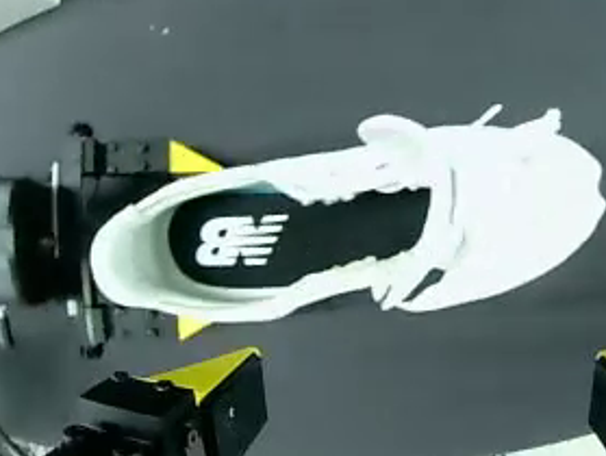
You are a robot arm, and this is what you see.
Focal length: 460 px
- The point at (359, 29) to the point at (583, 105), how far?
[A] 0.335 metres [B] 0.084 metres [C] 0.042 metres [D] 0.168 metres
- D
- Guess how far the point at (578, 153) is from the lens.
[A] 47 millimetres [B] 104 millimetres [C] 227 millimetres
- C
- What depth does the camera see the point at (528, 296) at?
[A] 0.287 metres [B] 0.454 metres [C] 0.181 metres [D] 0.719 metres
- A
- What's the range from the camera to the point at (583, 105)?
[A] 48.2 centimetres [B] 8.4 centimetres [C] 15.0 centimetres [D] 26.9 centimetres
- D
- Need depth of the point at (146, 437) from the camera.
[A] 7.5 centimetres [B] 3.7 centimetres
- A
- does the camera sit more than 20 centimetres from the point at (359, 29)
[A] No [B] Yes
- B
